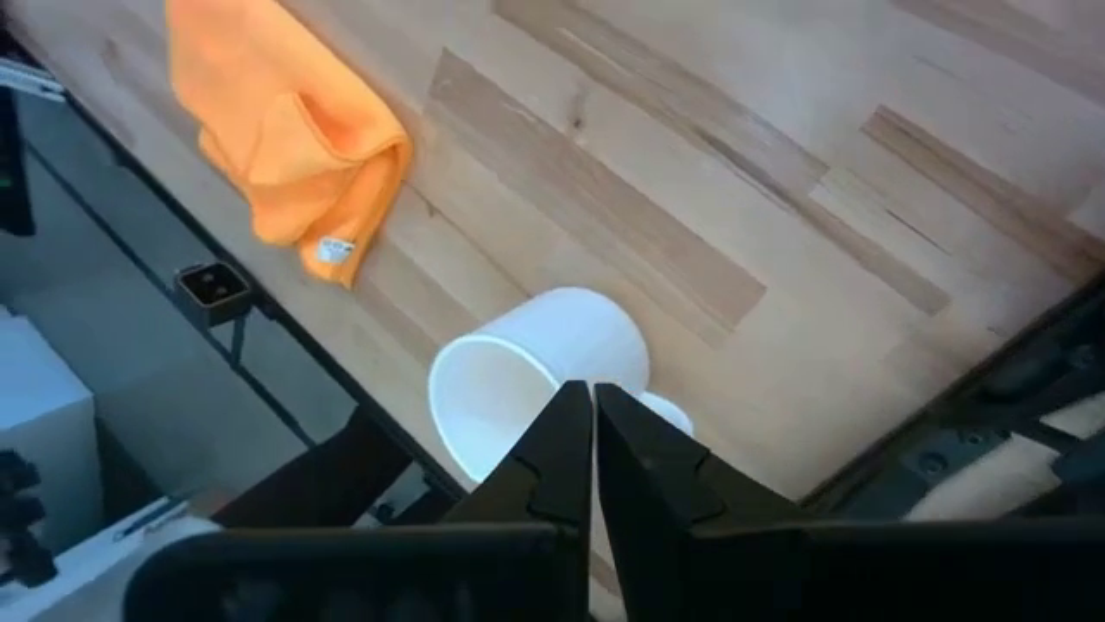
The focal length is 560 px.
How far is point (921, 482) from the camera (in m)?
0.229
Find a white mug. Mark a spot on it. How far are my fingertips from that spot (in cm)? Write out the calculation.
Where the fingertips would meet: pixel (604, 404), depth: about 10.9 cm
White mug: pixel (565, 337), depth: about 25.4 cm
Forward = object depth - fingertip depth = 25.4 - 10.9 = 14.5 cm
Right of the fingertips: about -0.4 cm
Down from the fingertips: about -0.6 cm
Straight-line distance = sqrt(forward^2 + right^2 + down^2) = sqrt(14.5^2 + (-0.4)^2 + (-0.6)^2) = 14.5 cm
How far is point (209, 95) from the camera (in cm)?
41.1
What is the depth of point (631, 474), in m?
0.079
